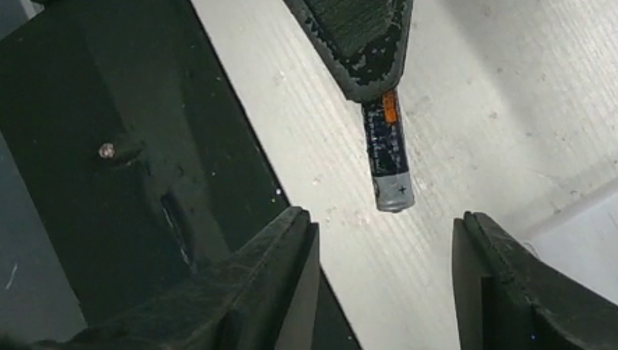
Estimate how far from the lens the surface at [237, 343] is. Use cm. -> From the viewpoint of this photo, the surface at [237, 343] is 7.7 centimetres away.
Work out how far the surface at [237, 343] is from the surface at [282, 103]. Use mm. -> As the crow flies, the surface at [237, 343] to the surface at [282, 103] is 234 millimetres.
